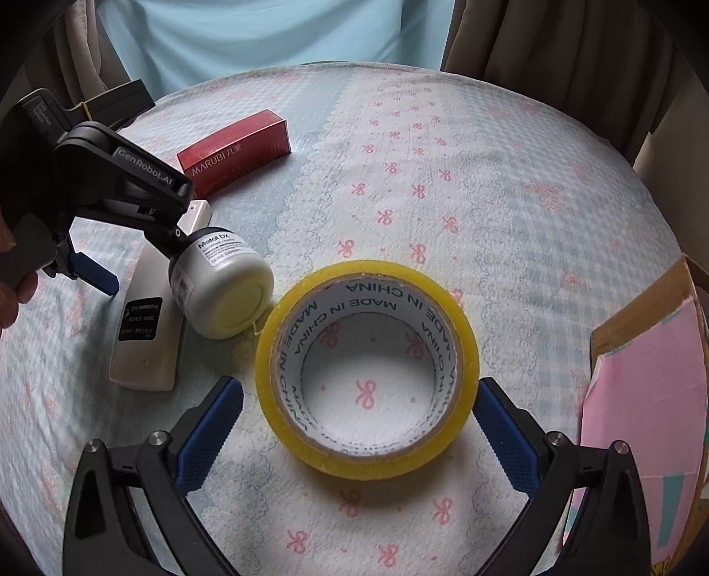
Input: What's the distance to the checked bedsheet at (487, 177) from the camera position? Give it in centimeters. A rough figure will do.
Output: Approx. 21 cm.
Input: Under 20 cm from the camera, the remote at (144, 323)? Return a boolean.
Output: True
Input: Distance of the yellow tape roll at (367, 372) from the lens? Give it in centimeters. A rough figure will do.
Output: Approx. 14 cm.
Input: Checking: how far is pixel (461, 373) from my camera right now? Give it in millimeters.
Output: Approx. 103 mm.
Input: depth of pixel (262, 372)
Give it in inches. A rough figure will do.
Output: Approx. 4 in.
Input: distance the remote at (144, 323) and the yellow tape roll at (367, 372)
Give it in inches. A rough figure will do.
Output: Approx. 6 in.
